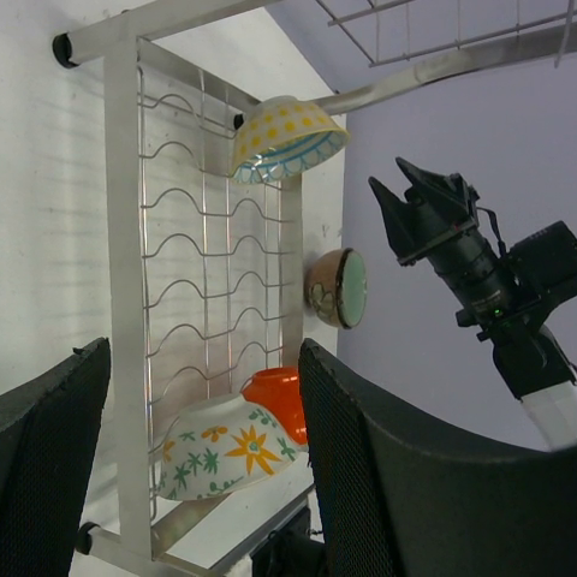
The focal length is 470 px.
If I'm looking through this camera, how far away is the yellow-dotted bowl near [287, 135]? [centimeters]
41.5 centimeters
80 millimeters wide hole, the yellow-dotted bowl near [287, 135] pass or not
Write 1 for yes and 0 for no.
0
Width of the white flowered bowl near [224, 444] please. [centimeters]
9.5 centimeters
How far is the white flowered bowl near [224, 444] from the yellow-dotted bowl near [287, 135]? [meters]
0.266 meters
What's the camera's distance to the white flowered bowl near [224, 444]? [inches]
13.3 inches
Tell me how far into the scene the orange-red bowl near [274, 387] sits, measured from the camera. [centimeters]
47.2 centimeters
